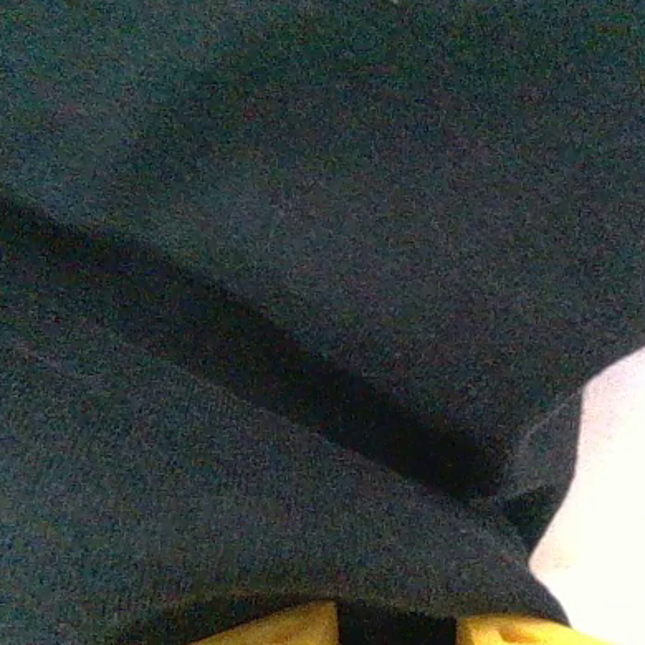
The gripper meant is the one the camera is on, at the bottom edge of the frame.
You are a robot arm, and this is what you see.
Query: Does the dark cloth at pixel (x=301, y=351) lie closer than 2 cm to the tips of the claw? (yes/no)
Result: No
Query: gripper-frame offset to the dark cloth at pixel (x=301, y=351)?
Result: Left by 1.2 cm, up by 4.1 cm, forward by 0.6 cm
